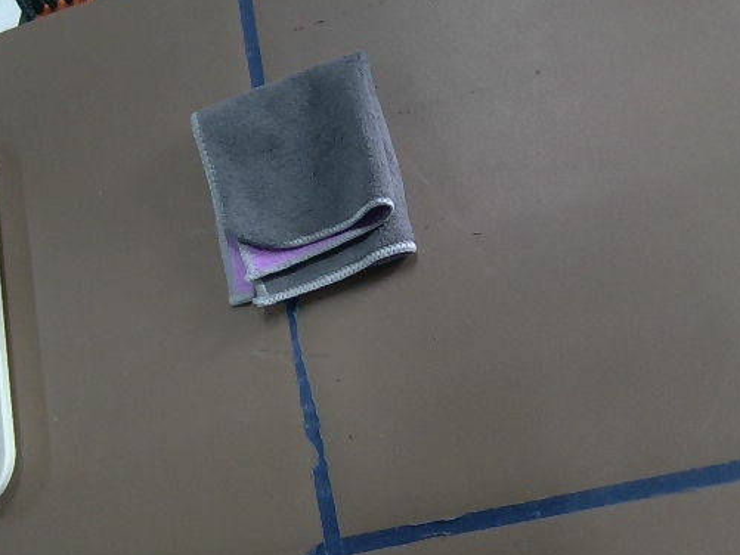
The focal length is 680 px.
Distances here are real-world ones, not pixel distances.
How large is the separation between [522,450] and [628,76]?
0.22m

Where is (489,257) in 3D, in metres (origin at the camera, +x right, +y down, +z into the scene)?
(0.069, -0.011, 0.391)

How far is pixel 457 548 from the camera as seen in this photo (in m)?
0.36

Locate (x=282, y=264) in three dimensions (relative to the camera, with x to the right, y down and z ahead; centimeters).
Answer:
(-5.2, -0.7, 40.8)

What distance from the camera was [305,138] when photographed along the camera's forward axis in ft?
1.38

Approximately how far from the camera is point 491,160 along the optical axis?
0.40 m

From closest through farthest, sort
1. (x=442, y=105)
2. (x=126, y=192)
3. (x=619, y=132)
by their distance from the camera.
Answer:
(x=619, y=132), (x=442, y=105), (x=126, y=192)

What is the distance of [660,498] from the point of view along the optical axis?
342mm

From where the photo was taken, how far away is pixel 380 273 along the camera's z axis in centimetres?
40.5

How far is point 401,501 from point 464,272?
0.437 ft

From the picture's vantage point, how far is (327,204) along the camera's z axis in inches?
16.10

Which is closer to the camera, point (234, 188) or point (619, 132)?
point (619, 132)

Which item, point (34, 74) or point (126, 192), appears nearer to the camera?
point (126, 192)

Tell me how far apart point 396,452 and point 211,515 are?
0.12 m

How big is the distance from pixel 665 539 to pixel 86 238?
0.39 m

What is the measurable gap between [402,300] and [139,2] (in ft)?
0.96

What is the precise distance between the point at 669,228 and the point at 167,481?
1.065 ft

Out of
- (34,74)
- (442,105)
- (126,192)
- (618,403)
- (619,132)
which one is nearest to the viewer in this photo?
(618,403)

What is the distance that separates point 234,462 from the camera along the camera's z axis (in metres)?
0.40

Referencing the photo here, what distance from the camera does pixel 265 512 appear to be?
15.44 inches

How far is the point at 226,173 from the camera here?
1.403ft

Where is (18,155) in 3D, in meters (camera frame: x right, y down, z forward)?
(-0.248, -0.086, 0.491)
